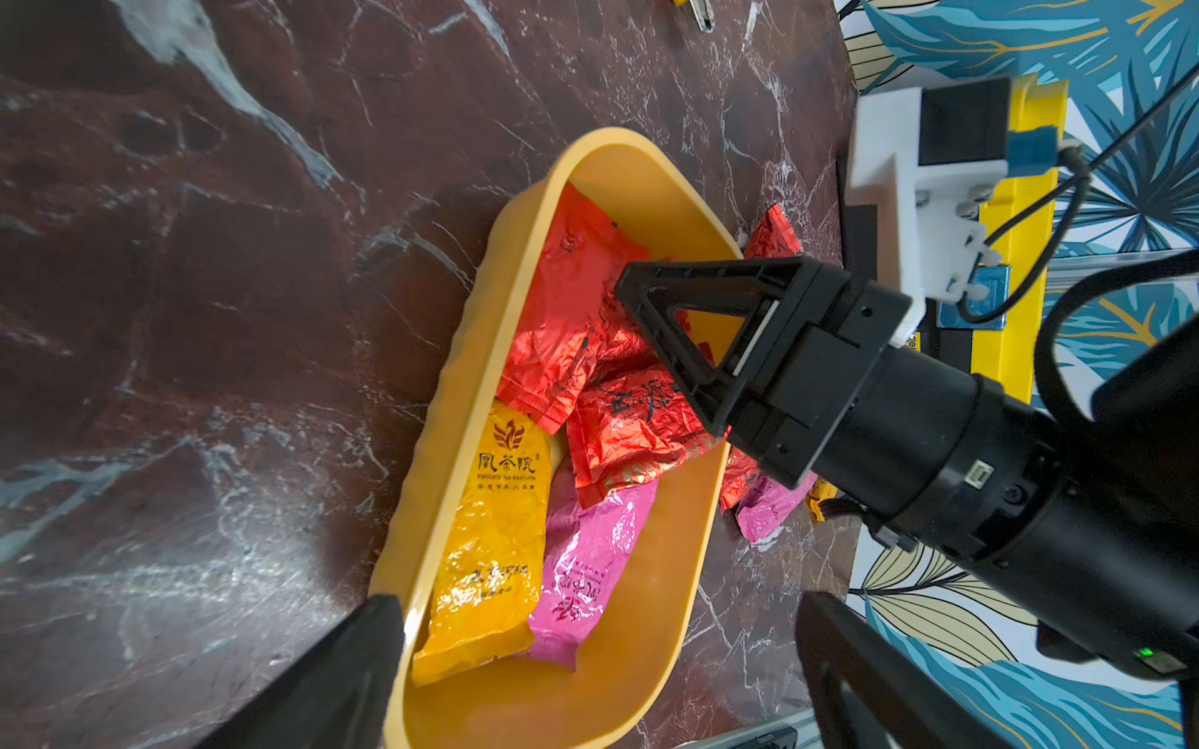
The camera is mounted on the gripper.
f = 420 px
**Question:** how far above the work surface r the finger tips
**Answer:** around 12.4 cm

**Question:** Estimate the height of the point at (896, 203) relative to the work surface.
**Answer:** around 14.7 cm

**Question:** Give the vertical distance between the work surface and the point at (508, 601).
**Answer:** around 4.0 cm

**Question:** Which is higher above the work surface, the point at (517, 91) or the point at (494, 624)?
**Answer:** the point at (494, 624)

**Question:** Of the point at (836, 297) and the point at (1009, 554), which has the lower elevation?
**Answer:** the point at (836, 297)

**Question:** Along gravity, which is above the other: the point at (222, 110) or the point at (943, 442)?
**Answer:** the point at (943, 442)

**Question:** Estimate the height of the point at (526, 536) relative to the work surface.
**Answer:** around 4.0 cm

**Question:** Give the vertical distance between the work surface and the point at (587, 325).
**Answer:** around 4.9 cm

